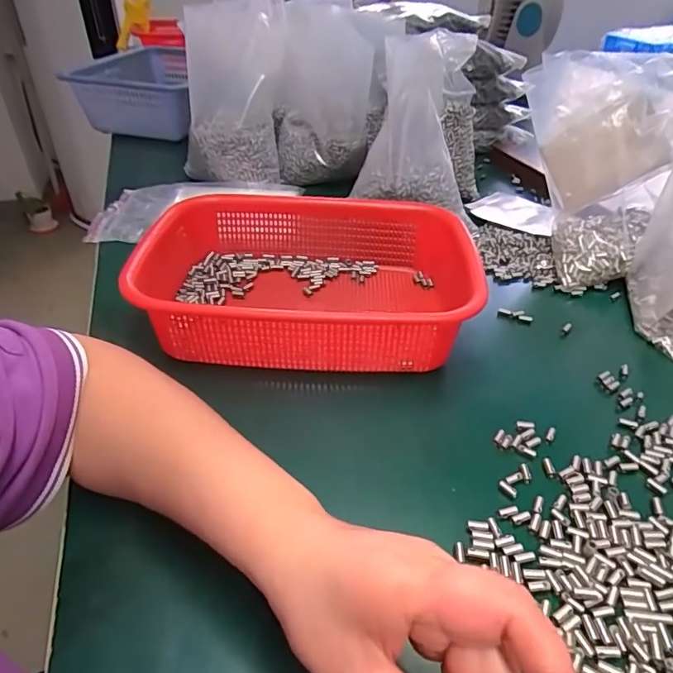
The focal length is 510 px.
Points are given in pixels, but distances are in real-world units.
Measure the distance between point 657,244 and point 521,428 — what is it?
280 millimetres

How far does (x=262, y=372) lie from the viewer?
1.402 feet

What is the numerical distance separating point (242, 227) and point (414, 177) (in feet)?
0.670

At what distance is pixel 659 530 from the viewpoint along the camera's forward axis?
12.22 inches

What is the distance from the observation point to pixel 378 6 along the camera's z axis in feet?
3.310

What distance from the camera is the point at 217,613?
270 millimetres

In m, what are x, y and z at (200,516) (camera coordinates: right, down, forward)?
(-0.068, 0.090, 0.254)

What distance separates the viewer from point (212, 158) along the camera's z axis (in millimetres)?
729

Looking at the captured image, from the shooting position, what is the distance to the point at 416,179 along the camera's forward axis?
22.97 inches

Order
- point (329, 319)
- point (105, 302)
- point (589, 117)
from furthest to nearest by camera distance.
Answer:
point (105, 302)
point (589, 117)
point (329, 319)

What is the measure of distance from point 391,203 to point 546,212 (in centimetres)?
26.4

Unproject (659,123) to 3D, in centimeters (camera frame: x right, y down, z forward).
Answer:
(28.5, -18.8, 45.0)

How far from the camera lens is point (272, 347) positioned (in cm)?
40.7

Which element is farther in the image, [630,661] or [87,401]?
[87,401]

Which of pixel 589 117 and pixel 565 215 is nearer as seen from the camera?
pixel 589 117

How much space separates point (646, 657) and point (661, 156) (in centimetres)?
43.9

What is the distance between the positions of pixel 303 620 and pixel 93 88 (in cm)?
93.7

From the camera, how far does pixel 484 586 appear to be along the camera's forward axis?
17.5cm

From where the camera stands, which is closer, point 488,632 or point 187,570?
point 488,632

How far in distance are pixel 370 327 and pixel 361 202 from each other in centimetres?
20.4

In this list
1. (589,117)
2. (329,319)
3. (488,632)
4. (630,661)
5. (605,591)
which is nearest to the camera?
(488,632)

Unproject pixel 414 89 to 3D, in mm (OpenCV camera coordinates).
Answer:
(78, -246, 507)

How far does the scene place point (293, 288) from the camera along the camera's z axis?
20.46 inches
